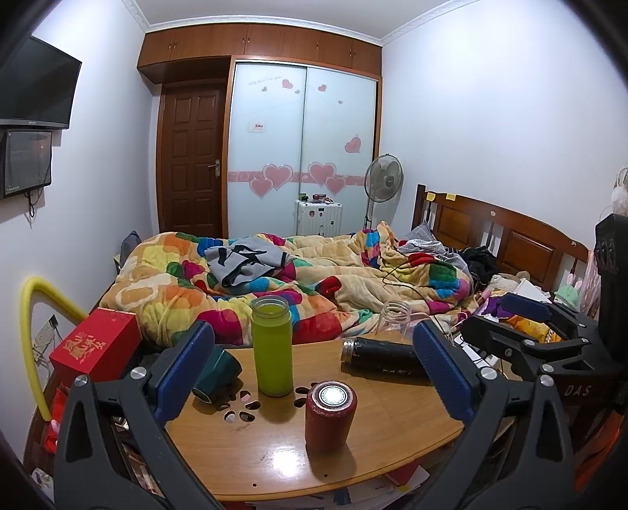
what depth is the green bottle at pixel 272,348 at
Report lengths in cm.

34.0 cm.

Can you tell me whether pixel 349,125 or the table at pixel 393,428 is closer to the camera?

The table at pixel 393,428.

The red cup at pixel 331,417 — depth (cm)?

22.2 cm.

